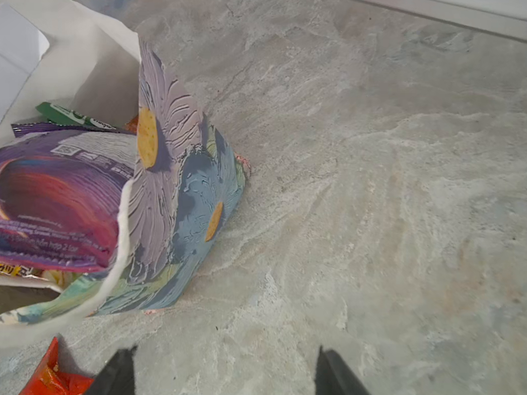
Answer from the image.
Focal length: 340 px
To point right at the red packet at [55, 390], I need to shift 188 millimeters left and 286 millimeters down.
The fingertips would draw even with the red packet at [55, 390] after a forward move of 179 millimeters.
